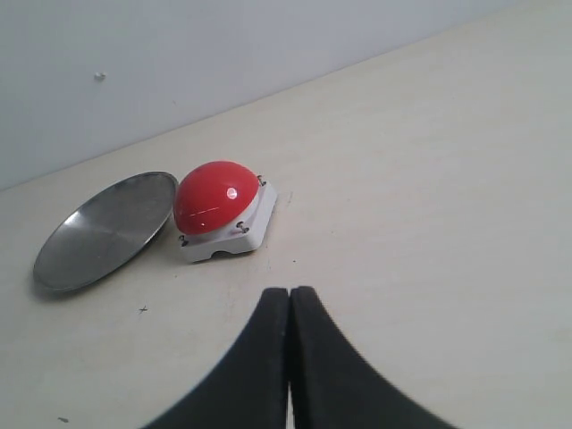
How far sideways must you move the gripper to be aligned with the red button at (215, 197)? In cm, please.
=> 6.2 cm to the left.
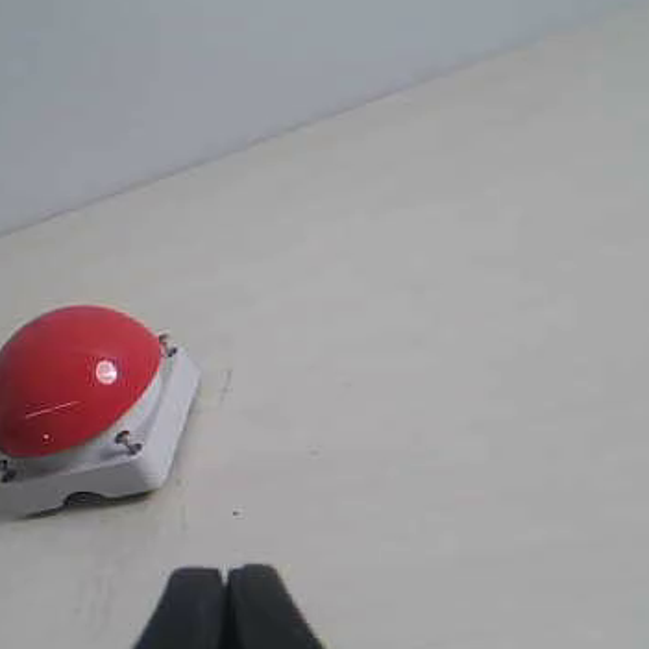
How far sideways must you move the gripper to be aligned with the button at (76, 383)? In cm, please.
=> 6.0 cm to the left.
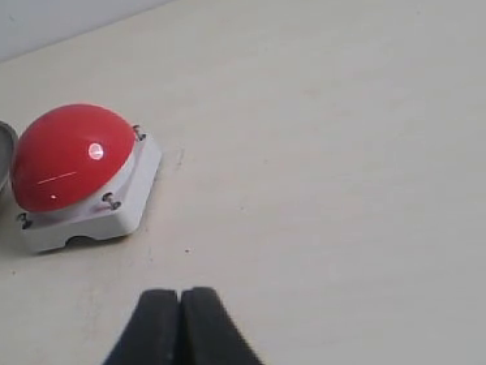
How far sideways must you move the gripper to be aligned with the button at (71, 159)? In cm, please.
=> 6.3 cm to the left.
